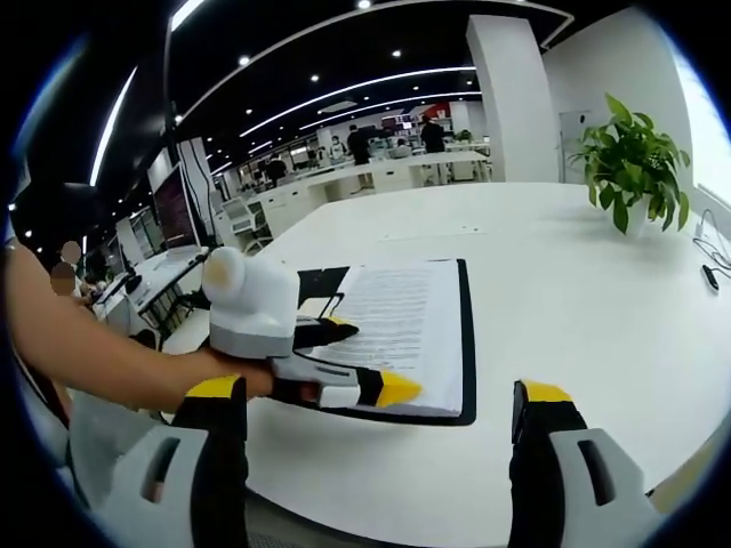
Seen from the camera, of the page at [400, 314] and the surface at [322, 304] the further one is the surface at [322, 304].
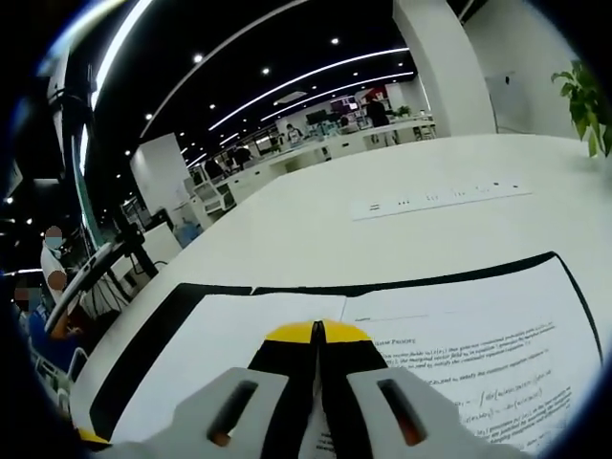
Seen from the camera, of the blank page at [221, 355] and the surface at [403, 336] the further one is the blank page at [221, 355].
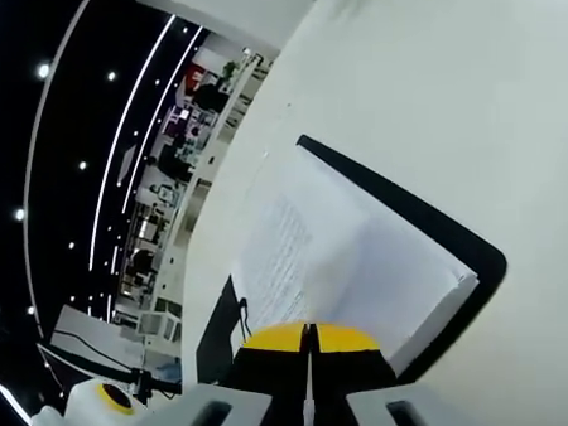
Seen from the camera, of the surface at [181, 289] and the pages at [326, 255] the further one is the surface at [181, 289].
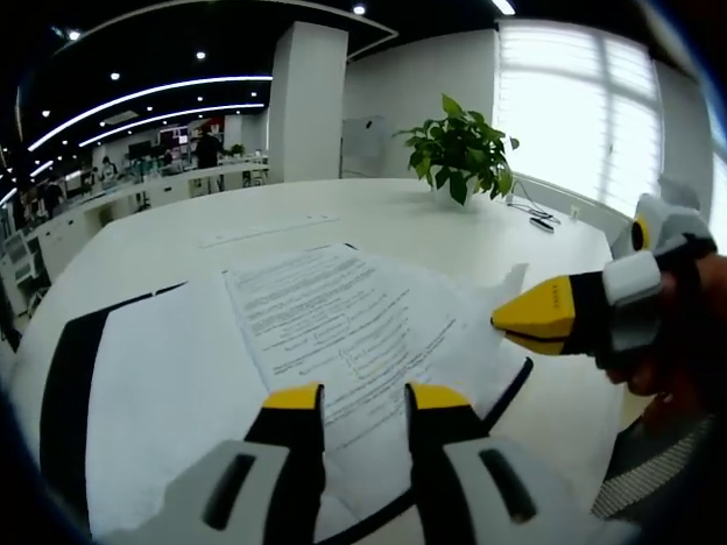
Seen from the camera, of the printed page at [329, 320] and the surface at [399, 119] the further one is the surface at [399, 119].
